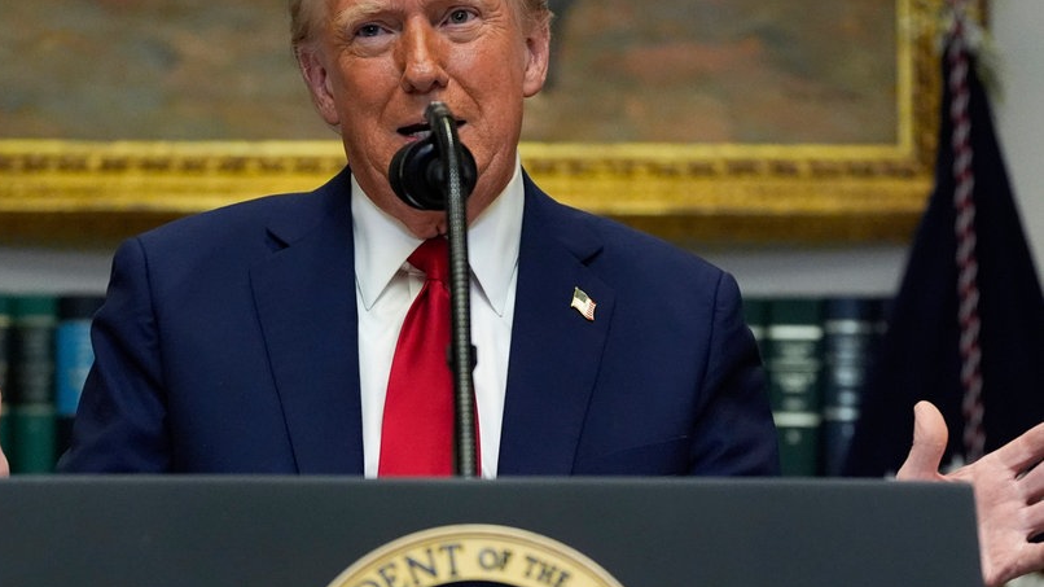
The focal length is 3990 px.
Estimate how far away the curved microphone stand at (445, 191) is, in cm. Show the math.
Opposite edges: (447, 107), (452, 471)
True size across the view: about 32.9 cm
Apparent size = sqrt((452 - 447)^2 + (471 - 107)^2) = 364 px
Depth = focal length * true size / apparent size = 3990 * 32.9 / 364 = 360.6 cm
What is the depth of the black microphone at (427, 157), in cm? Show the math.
Opposite edges: (454, 120), (399, 199)
True size across the view: about 9.1 cm
Apparent size = sqrt((454 - 399)^2 + (199 - 120)^2) = 96 px
Depth = focal length * true size / apparent size = 3990 * 9.1 / 96 = 378.2 cm
